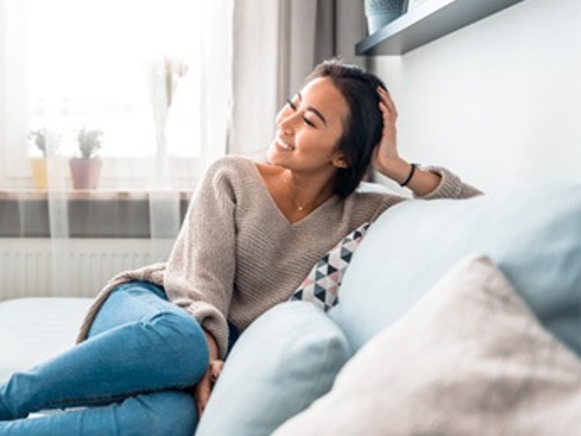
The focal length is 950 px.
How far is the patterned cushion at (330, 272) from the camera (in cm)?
183.9
